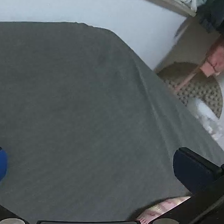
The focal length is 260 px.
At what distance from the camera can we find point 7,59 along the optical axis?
12.45 inches

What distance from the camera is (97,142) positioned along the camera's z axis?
0.332 metres

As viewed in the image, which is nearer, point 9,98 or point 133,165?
point 9,98

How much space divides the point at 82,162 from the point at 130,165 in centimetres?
7.9

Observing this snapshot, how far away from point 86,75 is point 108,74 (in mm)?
61

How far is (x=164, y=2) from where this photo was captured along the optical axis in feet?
2.861

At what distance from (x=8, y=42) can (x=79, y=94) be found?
0.412ft

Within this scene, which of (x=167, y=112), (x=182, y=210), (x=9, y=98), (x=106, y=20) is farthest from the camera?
(x=106, y=20)

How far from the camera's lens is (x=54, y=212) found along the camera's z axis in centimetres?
22.5

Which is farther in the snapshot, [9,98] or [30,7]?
[30,7]

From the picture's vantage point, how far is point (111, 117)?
1.274ft

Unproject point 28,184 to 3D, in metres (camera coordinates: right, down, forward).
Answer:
(-0.074, 0.067, 0.225)

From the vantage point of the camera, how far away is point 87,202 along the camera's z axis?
25.7 centimetres

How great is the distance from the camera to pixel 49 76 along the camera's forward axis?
35.4cm

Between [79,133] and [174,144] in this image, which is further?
[174,144]

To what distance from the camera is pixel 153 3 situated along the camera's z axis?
2.674 ft

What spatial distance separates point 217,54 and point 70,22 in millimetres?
968

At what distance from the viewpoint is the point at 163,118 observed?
0.503 m

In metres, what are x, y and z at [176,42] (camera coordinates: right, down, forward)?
(0.398, -0.414, 1.529)

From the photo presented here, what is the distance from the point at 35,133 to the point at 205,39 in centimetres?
140.3

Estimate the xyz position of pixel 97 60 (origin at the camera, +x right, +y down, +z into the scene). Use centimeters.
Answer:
(-2.6, -9.6, 48.8)

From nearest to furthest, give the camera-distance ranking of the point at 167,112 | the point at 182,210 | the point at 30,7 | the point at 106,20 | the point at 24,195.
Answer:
the point at 182,210 → the point at 24,195 → the point at 30,7 → the point at 167,112 → the point at 106,20

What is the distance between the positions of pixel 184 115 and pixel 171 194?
0.266m
